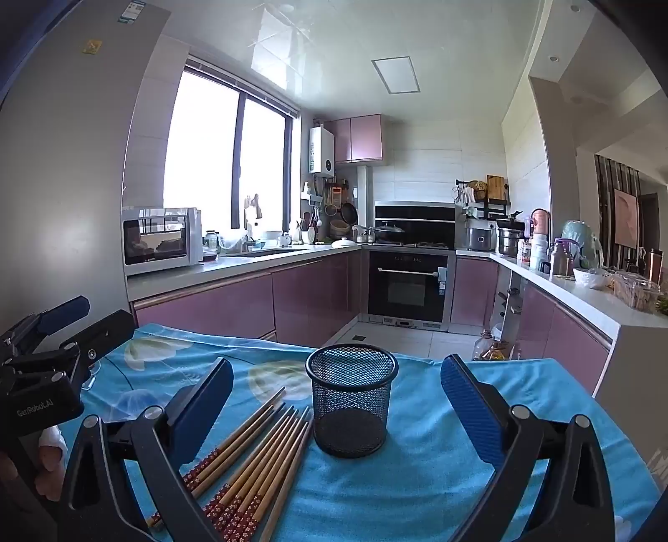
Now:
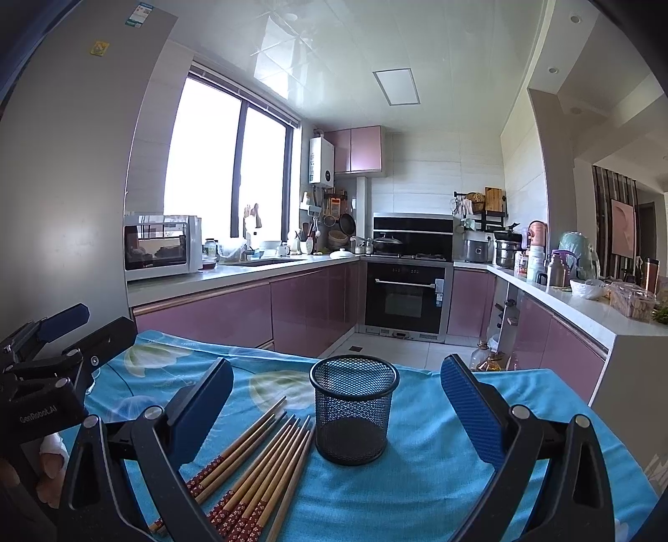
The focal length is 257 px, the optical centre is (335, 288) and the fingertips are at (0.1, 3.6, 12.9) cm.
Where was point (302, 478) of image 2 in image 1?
[300, 471]
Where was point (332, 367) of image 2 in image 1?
[330, 357]
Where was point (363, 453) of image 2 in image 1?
[361, 446]
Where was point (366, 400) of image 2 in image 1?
[363, 390]
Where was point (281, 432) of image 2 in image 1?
[279, 424]
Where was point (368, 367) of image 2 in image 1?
[366, 356]
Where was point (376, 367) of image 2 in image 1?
[375, 356]
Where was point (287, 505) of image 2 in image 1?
[284, 499]
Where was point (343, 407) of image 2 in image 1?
[340, 399]
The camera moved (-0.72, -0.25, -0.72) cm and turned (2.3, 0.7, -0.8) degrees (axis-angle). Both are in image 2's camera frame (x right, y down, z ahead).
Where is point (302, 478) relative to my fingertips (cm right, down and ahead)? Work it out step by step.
Same point in image 1: (300, 471)
Lens distortion: too large to triangulate
Depth ≈ 20.1 cm
Right of the camera ≈ -3.2 cm
Down from the camera ≈ 18.8 cm
Offset = (right, down, depth) - fingertips = (-3.2, 18.8, 20.1) - (0.1, 3.6, 12.9) = (-3.3, 15.2, 7.2) cm
Would the fingertips close on that exact spot? no
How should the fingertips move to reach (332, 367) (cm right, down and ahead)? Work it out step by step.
Same point in image 1: (330, 357)
Lens distortion: small
Without the rotation = (330, 357) rotated by (-2.3, -0.7, 0.8) degrees = (326, 368)
Parallax in x = 326 - 332 = -6 px, too small to triangulate
Depth ≈ 27.6 cm
Right of the camera ≈ -0.3 cm
Down from the camera ≈ 8.8 cm
Offset = (right, down, depth) - fingertips = (-0.3, 8.8, 27.6) - (0.1, 3.6, 12.9) = (-0.4, 5.2, 14.7) cm
Would the fingertips close on that exact spot? no
